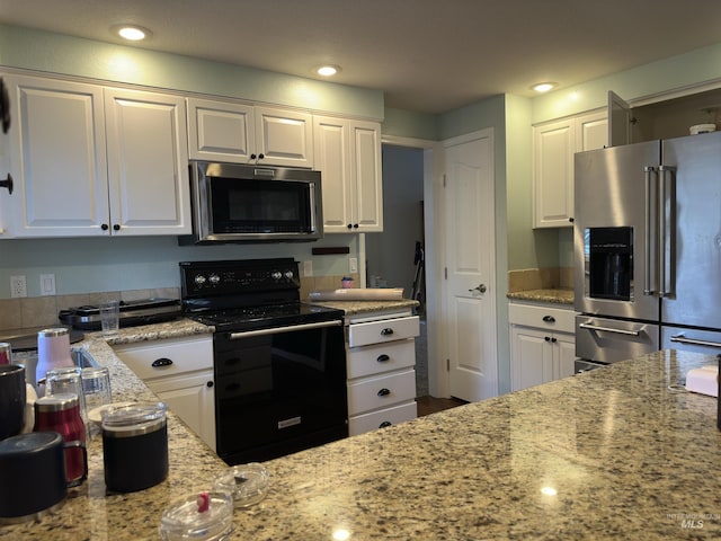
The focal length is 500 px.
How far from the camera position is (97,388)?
115cm

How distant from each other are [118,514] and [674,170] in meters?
2.73

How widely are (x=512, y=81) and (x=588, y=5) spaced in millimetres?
1039

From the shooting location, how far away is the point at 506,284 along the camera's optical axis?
3576 millimetres

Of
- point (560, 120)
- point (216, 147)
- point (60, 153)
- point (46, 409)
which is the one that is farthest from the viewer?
point (560, 120)

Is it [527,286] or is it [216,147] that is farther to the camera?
[527,286]

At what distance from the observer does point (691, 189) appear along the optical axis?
245 centimetres

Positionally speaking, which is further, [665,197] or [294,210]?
[294,210]

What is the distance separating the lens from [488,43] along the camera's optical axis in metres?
2.62

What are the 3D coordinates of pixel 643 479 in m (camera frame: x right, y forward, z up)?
(0.45, 0.80, -0.33)

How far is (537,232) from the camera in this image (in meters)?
3.74

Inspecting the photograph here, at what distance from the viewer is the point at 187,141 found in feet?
8.74

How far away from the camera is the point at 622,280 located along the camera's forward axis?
2748mm

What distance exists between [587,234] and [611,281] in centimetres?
29

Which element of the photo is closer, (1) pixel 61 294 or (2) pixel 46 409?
(2) pixel 46 409

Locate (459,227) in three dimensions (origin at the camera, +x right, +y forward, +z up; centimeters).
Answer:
(77, 394, 34)

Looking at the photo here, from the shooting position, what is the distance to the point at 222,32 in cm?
238

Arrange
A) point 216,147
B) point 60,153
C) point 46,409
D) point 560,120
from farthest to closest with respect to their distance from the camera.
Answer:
point 560,120, point 216,147, point 60,153, point 46,409

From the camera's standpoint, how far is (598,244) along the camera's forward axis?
282 centimetres

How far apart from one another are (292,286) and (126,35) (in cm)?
161

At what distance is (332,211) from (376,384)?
3.66 feet

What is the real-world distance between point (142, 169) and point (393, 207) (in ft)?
17.6

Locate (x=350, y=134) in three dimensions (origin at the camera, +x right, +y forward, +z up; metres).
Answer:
(-0.06, 3.27, 0.88)
